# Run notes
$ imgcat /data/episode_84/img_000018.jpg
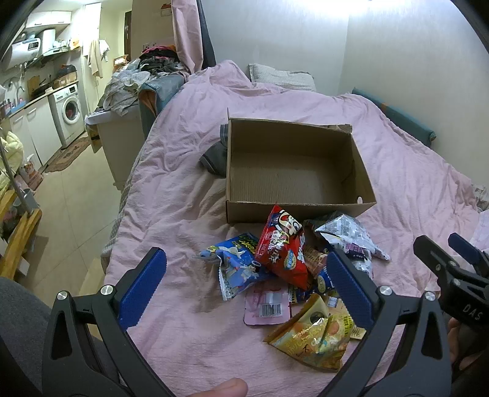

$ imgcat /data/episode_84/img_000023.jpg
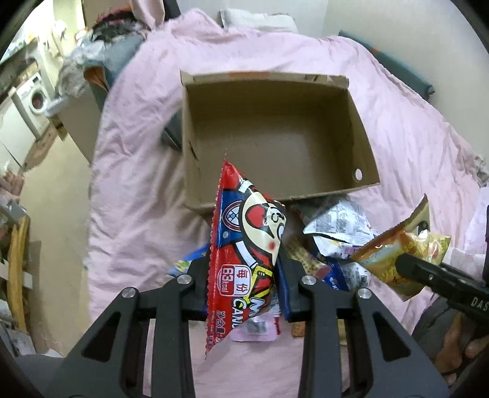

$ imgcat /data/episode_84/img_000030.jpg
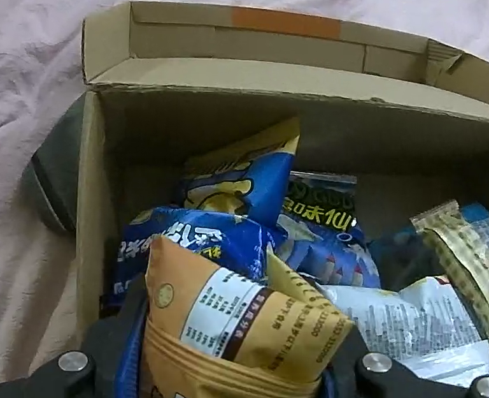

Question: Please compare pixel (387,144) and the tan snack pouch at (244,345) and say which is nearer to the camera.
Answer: the tan snack pouch at (244,345)

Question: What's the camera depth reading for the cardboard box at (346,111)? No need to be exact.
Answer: approx. 17 centimeters

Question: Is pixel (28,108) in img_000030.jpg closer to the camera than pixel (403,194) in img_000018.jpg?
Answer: yes

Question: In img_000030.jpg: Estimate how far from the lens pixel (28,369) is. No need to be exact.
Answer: approx. 20 centimeters

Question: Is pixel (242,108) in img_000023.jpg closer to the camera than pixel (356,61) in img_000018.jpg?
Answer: yes

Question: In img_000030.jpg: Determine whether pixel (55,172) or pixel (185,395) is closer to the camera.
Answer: pixel (185,395)

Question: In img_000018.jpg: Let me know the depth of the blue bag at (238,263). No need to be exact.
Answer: approx. 22 centimeters

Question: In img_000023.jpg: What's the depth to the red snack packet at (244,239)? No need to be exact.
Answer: approx. 9 centimeters

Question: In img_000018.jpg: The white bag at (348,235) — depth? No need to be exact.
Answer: approx. 26 centimeters

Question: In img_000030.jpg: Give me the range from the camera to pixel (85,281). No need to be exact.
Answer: approx. 13 centimeters

